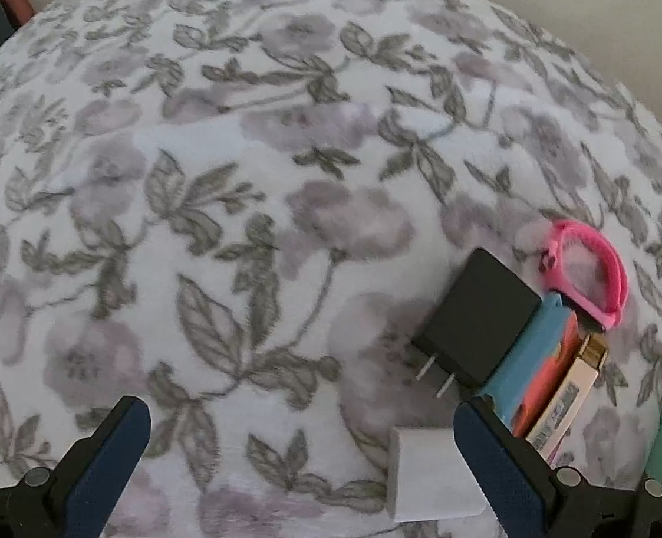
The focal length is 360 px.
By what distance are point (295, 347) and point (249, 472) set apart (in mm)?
66

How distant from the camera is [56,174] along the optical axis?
0.208m

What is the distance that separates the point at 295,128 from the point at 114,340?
0.160 metres

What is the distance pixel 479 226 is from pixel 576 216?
0.077 meters

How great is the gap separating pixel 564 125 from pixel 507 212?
114 millimetres

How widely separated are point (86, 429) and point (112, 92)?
0.259 metres

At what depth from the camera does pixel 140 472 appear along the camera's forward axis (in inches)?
5.78

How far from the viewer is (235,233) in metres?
0.191

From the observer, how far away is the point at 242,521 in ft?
0.465

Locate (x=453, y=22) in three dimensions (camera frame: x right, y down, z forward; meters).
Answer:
(0.117, -0.229, 0.265)

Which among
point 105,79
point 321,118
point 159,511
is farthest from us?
point 105,79

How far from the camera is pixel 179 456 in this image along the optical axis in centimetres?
15.1

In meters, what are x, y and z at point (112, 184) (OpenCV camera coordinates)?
(-0.142, -0.058, 0.203)

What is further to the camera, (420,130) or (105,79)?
(105,79)

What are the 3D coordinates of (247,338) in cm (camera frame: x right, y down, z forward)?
(-4.1, 3.4, 17.3)

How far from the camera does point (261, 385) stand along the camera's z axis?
0.165 metres

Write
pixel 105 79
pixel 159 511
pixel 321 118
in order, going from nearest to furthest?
pixel 159 511
pixel 321 118
pixel 105 79

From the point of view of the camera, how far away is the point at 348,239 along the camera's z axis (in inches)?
7.53

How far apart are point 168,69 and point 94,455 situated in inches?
11.25

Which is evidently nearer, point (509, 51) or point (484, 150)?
point (484, 150)

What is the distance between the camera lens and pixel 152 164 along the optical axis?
0.204 metres

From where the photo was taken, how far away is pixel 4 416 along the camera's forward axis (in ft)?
0.491
